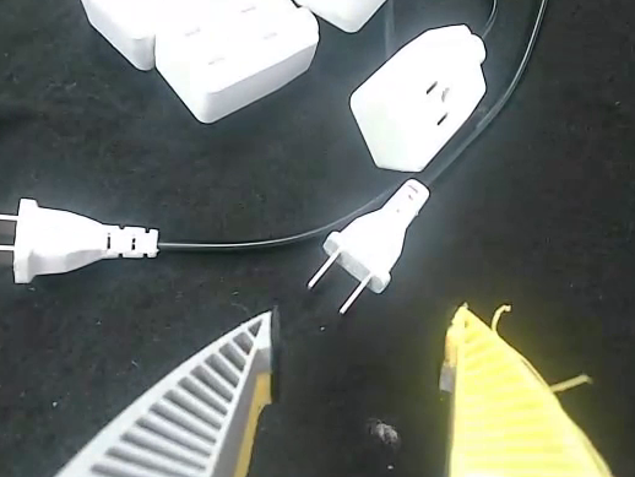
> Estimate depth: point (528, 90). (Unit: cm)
22.1cm.
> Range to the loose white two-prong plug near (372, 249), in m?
It's 0.174m away.
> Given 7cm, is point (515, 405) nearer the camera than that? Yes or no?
No.
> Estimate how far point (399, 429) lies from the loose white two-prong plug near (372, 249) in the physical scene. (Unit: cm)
Close to 5.6cm.
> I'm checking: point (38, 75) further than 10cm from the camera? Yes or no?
Yes.
